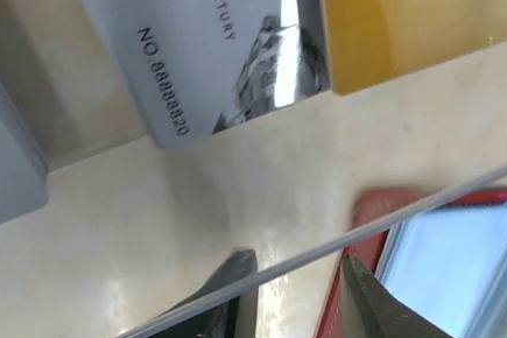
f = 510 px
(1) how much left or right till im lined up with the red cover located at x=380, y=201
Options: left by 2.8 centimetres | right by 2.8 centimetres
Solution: right by 2.8 centimetres
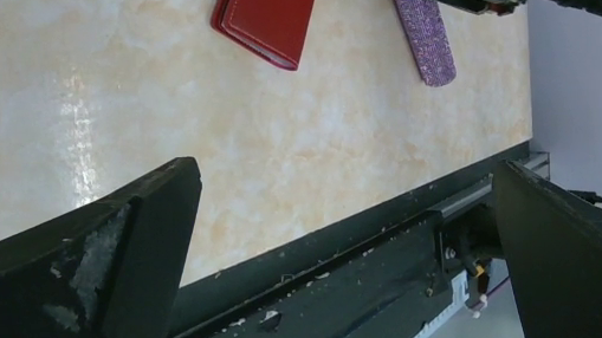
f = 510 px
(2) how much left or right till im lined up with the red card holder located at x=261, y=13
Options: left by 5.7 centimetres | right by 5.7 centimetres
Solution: left by 5.7 centimetres
